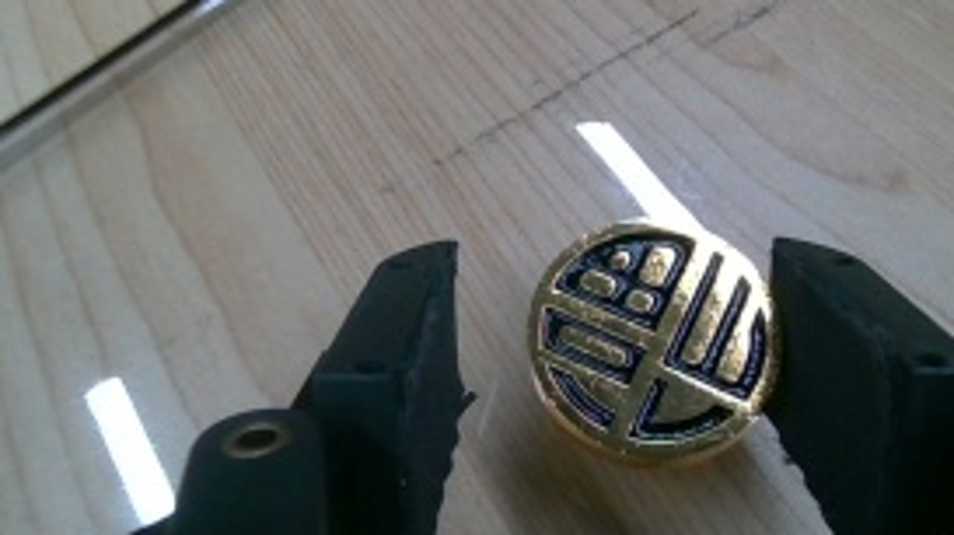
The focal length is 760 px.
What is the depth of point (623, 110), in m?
0.149
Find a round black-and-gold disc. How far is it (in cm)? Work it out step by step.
Location: (655, 351)
Edges: (653, 225), (653, 459)
Size in pixels = 459 - 225 = 234 px
Real size ~ 3.0 cm
Distance = focal length * real size / size in pixels = 760 * 3.0 / 234 = 9.7 cm
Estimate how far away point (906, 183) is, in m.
0.138
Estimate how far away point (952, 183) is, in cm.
13.8
